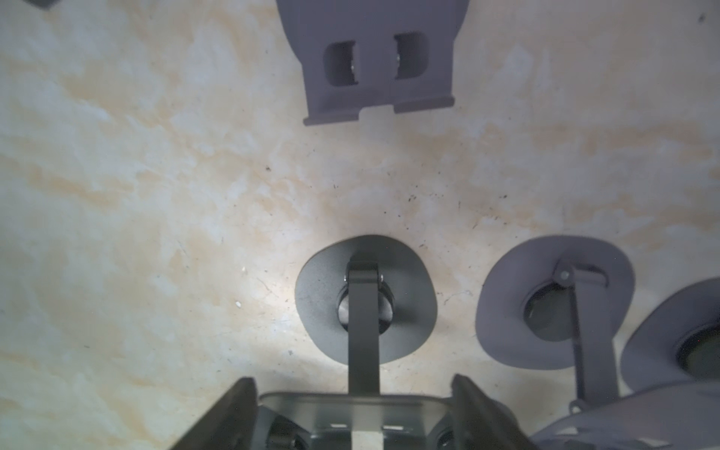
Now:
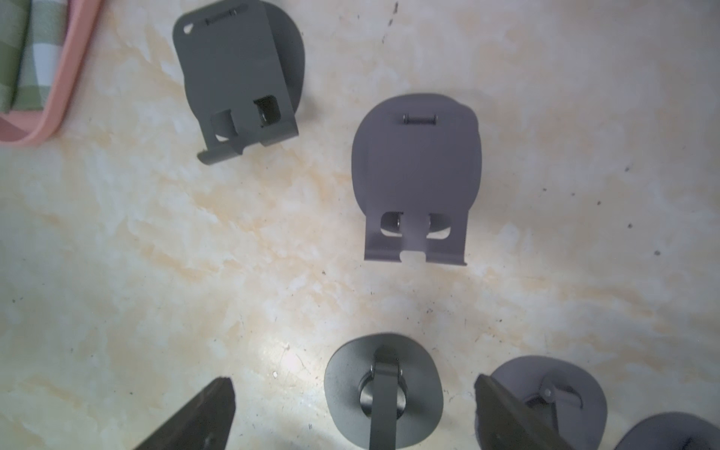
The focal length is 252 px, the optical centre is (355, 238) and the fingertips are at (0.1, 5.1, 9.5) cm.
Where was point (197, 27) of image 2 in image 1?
out of view
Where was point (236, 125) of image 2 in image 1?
out of view
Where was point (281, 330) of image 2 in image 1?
[232, 252]
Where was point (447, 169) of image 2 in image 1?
out of view
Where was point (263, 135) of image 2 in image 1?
out of view
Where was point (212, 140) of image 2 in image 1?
out of view
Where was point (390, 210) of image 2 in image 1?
[335, 40]
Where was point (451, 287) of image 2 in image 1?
[438, 161]
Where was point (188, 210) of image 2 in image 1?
[65, 108]
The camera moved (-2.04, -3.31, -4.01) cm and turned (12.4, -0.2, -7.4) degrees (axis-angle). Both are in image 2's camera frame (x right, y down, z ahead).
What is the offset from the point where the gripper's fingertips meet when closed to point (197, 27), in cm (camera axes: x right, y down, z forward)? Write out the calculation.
Same point in image 1: out of view, so can't triangulate
Depth ~ 15.2 cm
Right of the camera ~ -9.5 cm
Down from the camera ~ -11.9 cm
From the fingertips = (right, down, depth) - fingertips = (-9.5, -11.9, 15.2) - (0.1, 5.1, 9.5) = (-9.6, -17.0, 5.7) cm
If I closed now, would that point be between the fingertips? no
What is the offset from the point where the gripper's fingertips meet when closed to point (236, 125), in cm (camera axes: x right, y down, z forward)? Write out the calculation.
Same point in image 1: out of view, so can't triangulate
Depth ~ 15.5 cm
Right of the camera ~ -7.3 cm
Down from the camera ~ -6.5 cm
From the fingertips = (right, down, depth) - fingertips = (-7.3, -6.5, 15.5) - (0.1, 5.1, 9.5) = (-7.4, -11.6, 6.0) cm
If I closed now, would that point be between the fingertips? no
